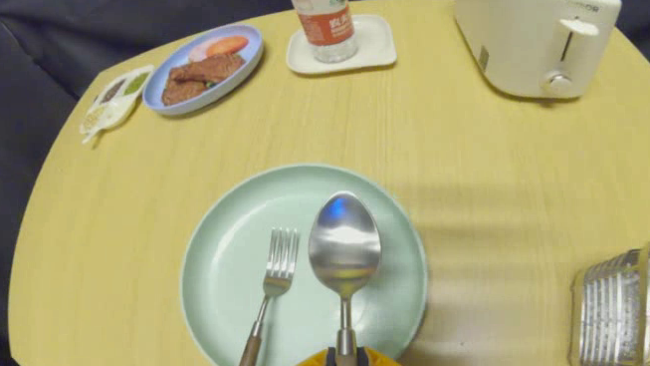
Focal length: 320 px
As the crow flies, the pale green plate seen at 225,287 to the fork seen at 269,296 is 4.8 cm.
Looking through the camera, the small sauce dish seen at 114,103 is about 47.3 cm away.
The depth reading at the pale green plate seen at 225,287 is 26.6 cm.
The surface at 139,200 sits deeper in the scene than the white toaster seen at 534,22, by 16.0 cm.
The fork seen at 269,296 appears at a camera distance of 24.8 cm.
